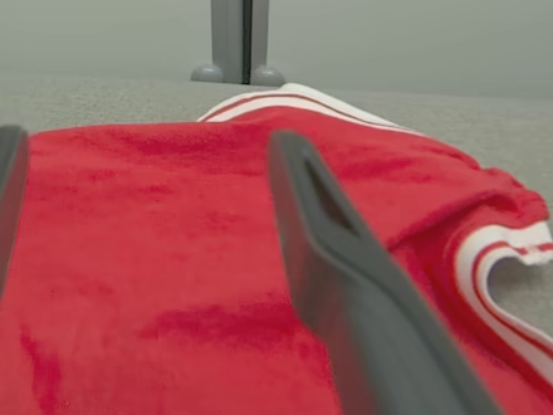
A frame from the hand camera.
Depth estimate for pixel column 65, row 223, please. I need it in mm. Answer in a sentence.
Pixel column 65, row 223 has a depth from the camera of 260 mm.
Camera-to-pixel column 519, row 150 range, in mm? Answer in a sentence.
The picture puts pixel column 519, row 150 at a depth of 362 mm.
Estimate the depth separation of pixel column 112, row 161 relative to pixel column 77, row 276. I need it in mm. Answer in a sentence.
Depth-wise, pixel column 112, row 161 exceeds pixel column 77, row 276 by 42 mm.
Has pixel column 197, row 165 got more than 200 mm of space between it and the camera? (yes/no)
yes
